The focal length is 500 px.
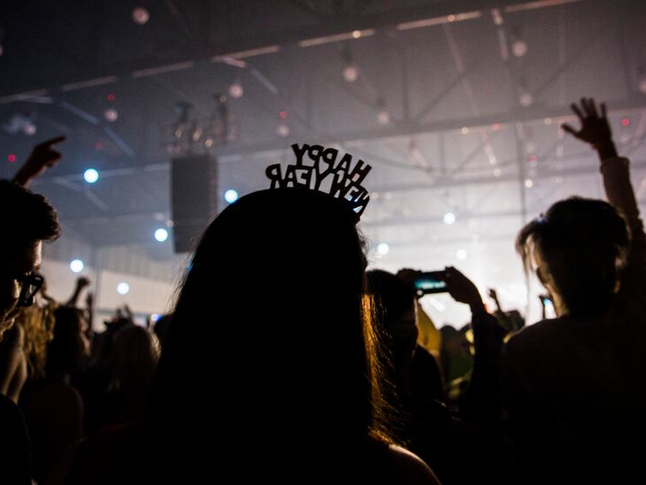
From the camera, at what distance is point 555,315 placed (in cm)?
159

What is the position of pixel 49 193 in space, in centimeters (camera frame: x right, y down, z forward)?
(-748, -134, 1342)

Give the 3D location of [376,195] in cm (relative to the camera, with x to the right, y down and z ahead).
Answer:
(143, -127, 1336)

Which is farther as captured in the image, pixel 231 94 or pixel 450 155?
pixel 450 155

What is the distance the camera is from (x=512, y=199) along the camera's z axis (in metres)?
14.7

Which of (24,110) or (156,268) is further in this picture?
(156,268)

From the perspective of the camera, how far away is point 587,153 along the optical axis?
10.8 m

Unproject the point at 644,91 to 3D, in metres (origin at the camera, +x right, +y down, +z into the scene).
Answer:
(4.87, -2.29, 7.65)

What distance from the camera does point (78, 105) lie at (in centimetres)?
889

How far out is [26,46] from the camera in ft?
23.2

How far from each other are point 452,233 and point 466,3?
13.7 meters

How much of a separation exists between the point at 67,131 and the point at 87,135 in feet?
1.27

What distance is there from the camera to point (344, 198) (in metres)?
1.03

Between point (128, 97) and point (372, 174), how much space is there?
6146 millimetres

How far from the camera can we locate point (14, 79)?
23.0 feet

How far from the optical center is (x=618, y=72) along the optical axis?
314 inches

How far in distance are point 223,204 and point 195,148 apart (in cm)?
606

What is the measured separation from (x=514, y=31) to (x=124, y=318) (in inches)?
226

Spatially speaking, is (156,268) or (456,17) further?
(156,268)

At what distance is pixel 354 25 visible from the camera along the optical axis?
5427 mm

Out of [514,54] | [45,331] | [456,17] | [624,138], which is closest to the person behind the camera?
[45,331]

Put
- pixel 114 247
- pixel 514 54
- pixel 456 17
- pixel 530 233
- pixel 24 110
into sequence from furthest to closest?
pixel 114 247
pixel 24 110
pixel 514 54
pixel 456 17
pixel 530 233

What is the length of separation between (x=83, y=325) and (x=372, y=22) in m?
4.29
